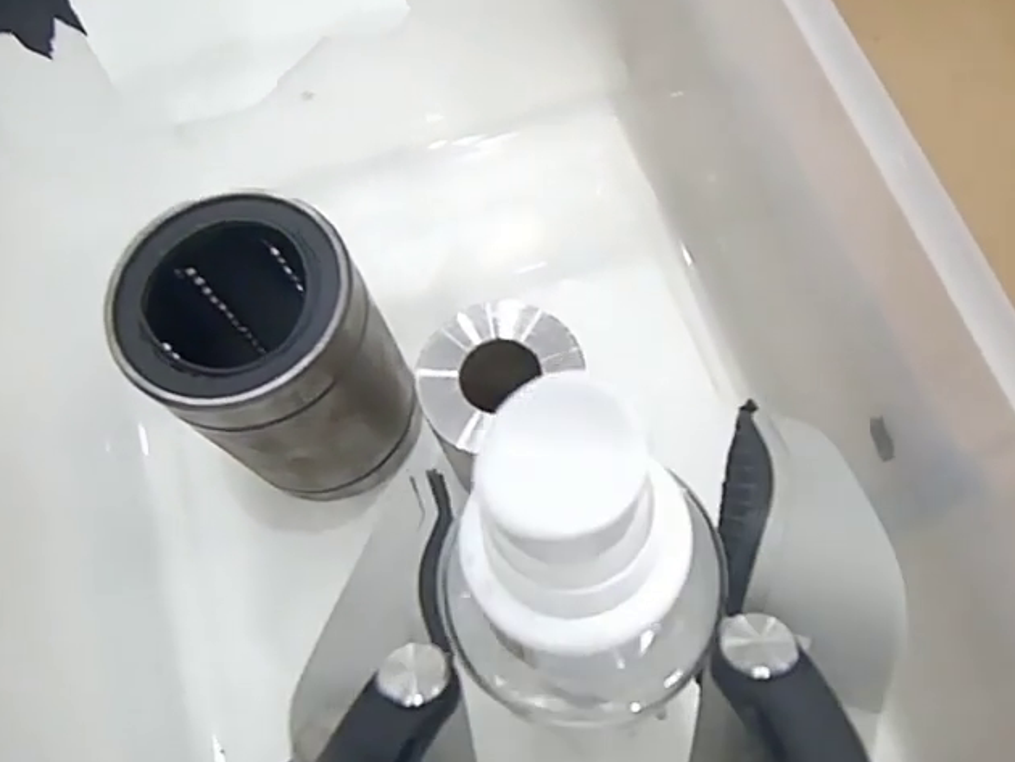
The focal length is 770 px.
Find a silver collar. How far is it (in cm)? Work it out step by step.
Location: (497, 366)
Endpoints: (430, 428), (546, 311)
Span in pixels = √((546 - 430)² + (428 - 311)²) = 165 px
Physical span ≈ 3.7 cm
Distance = focal length × physical span / span in pixels = 770 × 3.7 / 165 = 17.3 cm
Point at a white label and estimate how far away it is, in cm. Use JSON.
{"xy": [232, 0], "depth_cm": 18.3}
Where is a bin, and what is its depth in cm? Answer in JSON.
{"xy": [898, 189], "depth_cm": 13.2}
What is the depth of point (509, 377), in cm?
17.7
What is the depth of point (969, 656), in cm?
15.5
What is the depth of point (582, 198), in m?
0.243
